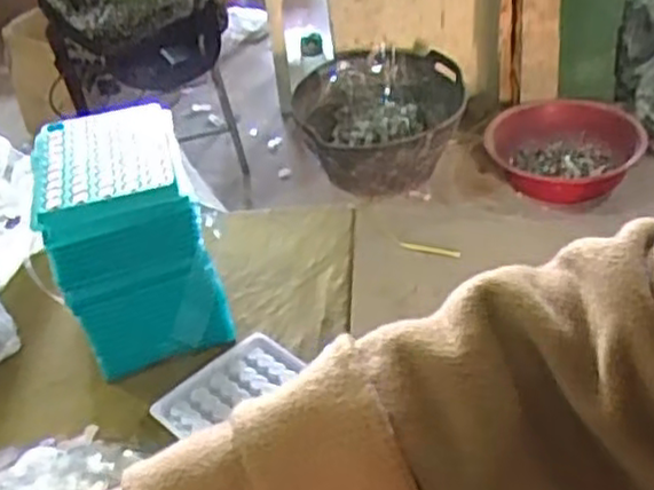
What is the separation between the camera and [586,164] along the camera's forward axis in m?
1.935

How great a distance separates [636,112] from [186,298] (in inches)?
65.63

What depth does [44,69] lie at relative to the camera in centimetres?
207.3

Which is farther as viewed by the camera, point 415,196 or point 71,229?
point 415,196

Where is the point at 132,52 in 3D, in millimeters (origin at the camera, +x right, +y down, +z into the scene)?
(-409, -406, 1735)

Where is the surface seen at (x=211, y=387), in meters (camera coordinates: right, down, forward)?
(-0.076, 0.094, 0.540)

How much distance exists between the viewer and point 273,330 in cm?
58.4

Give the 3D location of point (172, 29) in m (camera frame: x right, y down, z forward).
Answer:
(-0.323, -0.451, 1.721)

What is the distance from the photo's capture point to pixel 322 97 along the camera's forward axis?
1988 millimetres

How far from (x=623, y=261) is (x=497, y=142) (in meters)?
1.720

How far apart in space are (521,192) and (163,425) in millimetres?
1503

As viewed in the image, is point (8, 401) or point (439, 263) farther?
point (439, 263)

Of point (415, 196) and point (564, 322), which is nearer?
point (564, 322)

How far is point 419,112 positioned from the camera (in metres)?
2.046

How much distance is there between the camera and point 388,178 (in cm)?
190.4

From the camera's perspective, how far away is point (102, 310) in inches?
20.74

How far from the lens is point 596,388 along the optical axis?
291 mm

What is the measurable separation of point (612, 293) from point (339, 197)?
1.819 metres

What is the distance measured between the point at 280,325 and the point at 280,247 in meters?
0.093

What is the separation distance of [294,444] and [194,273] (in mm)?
253

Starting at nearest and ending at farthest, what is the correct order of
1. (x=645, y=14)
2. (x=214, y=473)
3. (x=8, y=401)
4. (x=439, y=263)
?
(x=214, y=473) < (x=8, y=401) < (x=439, y=263) < (x=645, y=14)

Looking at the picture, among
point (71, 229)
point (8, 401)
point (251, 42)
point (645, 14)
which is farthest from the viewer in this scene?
point (251, 42)

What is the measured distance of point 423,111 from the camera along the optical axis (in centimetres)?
204.6
